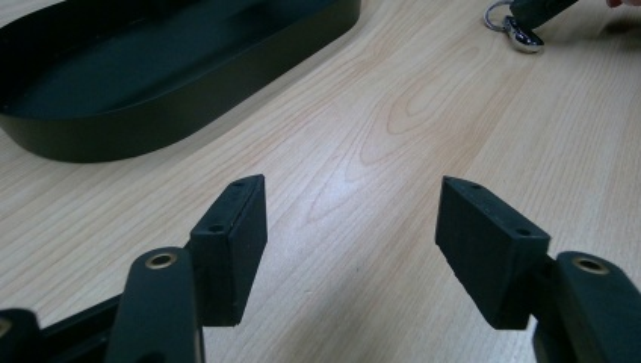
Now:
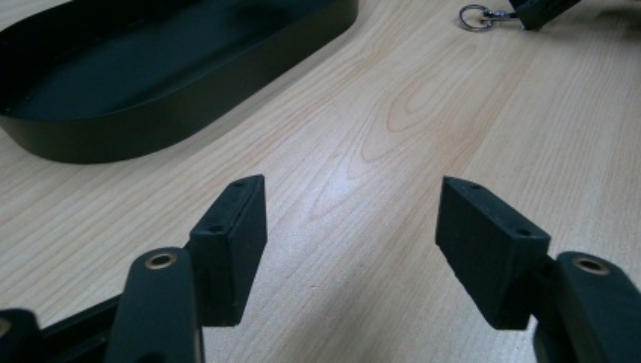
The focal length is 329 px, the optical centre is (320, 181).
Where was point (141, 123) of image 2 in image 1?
[138, 122]
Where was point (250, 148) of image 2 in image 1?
[248, 149]
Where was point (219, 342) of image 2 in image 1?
[213, 346]
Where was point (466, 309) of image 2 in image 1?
[463, 316]
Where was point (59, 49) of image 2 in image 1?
[59, 46]
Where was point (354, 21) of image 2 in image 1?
[356, 22]
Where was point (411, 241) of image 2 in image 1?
[409, 245]
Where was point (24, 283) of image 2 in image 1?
[17, 283]
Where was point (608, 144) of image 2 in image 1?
[611, 149]
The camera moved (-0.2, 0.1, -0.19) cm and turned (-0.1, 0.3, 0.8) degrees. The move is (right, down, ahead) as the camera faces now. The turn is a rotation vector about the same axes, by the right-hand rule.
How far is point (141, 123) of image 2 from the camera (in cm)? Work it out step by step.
Same point in image 1: (138, 122)
Lens distortion: small
Without the rotation = (138, 122) rotated by (0.1, -0.3, -0.8) degrees = (135, 124)
Parallax in x = 135 - 141 = -6 px, too small to triangulate
Depth by eye: about 17.0 cm
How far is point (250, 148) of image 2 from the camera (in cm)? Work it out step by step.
Same point in image 1: (248, 149)
Lens distortion: small
Without the rotation = (248, 149) rotated by (0.1, -0.3, -0.8) degrees = (246, 149)
Parallax in x = 246 - 250 = -4 px, too small to triangulate
Depth by eye: about 18.7 cm
